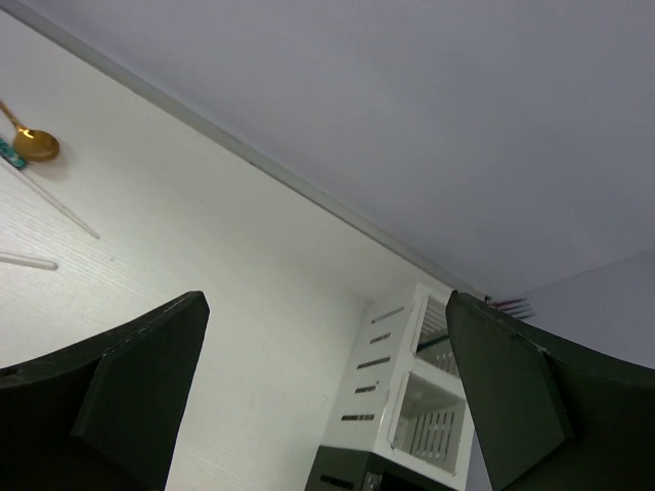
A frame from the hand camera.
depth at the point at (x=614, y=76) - 349 millimetres.
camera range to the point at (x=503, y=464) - 101 millimetres.
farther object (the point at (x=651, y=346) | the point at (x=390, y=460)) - The point at (x=651, y=346).
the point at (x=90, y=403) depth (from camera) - 79 millimetres.
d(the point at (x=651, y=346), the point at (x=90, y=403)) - 537 millimetres.
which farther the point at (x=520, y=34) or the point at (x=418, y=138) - The point at (x=418, y=138).
